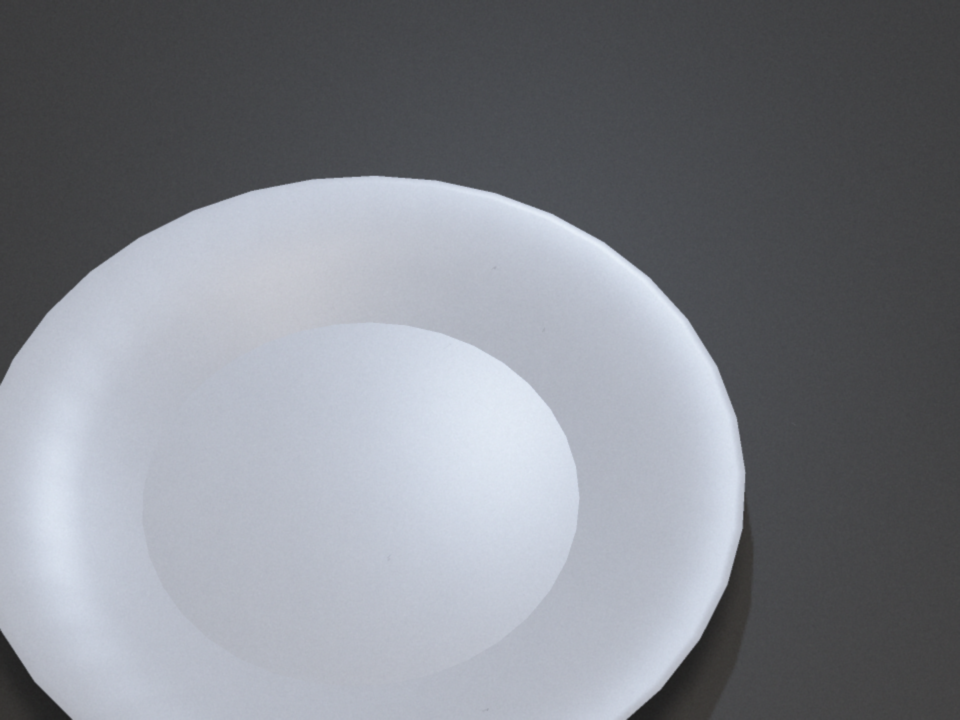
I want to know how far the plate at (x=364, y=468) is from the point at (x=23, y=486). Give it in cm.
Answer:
10.4
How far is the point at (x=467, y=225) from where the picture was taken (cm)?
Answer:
85.9
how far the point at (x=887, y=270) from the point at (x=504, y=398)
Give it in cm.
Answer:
13.8
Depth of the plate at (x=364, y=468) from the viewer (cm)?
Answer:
81.5
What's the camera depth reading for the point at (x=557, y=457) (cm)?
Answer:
81.8
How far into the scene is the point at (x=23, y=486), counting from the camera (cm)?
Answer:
79.9
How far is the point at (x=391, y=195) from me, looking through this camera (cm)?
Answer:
86.4
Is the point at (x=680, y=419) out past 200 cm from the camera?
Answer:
Nope.
